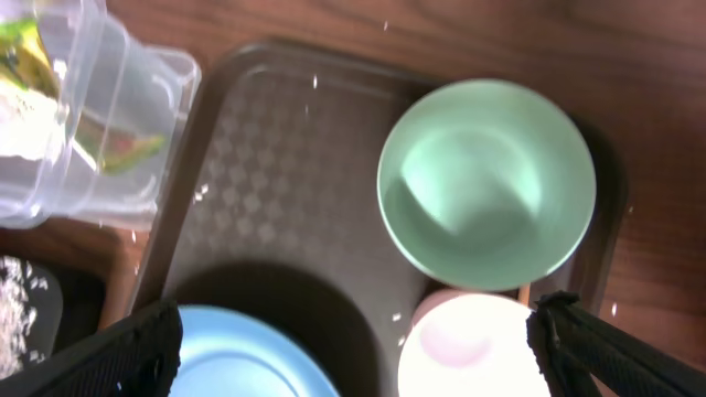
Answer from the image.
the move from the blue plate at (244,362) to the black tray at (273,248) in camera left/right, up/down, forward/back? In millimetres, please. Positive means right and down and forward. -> [20, -81, 7]
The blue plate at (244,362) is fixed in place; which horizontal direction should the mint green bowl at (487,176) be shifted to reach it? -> left
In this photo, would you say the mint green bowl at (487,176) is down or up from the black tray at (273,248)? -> up
